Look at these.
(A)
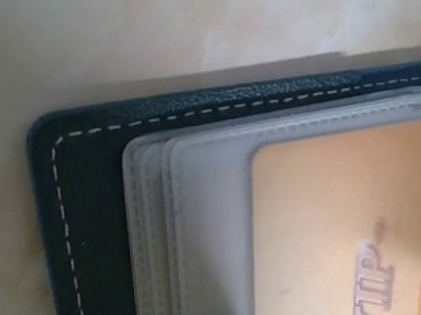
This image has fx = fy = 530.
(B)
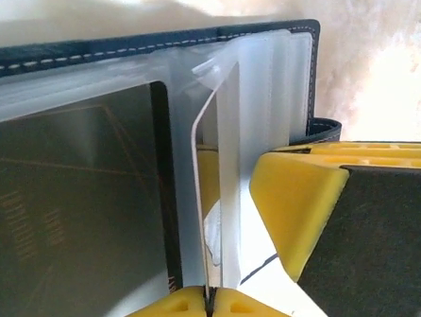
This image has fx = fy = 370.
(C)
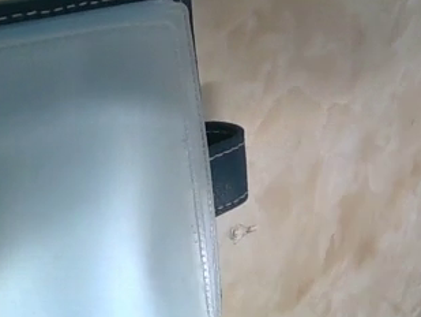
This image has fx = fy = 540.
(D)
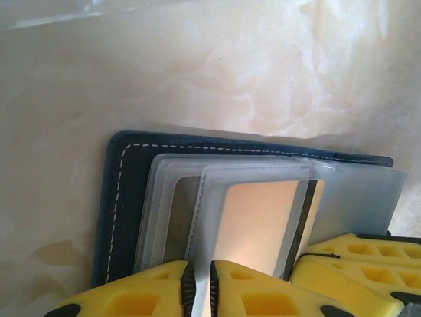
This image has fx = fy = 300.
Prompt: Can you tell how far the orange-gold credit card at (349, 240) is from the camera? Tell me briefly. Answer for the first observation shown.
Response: About 97 millimetres from the camera.

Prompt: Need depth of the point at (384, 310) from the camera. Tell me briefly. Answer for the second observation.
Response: Approximately 95 millimetres.

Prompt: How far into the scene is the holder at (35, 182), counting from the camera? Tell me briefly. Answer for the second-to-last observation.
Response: Around 112 millimetres.

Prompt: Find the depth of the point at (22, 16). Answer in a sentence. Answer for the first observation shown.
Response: It's roughly 72 millimetres from the lens.

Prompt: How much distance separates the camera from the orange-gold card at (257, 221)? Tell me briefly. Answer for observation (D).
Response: Around 107 millimetres.

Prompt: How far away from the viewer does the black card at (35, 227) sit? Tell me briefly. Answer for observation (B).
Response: Estimated at 75 millimetres.

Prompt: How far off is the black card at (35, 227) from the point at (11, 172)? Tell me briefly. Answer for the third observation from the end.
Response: Around 13 millimetres.

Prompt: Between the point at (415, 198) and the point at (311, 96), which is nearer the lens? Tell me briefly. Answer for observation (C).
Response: Going with the point at (311, 96).

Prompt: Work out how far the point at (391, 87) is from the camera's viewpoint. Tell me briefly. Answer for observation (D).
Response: Somewhere near 163 millimetres.

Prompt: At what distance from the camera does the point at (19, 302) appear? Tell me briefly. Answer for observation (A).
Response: Somewhere near 82 millimetres.

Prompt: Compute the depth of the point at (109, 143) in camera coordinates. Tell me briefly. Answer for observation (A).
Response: Roughly 78 millimetres from the viewpoint.

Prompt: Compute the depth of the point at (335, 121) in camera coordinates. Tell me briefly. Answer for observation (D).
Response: Maybe 140 millimetres.

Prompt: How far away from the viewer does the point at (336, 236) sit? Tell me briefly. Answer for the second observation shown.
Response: 98 millimetres from the camera.

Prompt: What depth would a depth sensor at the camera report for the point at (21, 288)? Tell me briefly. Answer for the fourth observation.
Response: Looks like 73 millimetres.

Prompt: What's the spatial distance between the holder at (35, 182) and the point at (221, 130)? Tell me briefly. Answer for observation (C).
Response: Close to 55 millimetres.

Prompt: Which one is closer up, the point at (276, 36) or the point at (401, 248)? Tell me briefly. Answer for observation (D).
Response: Looks like the point at (276, 36).

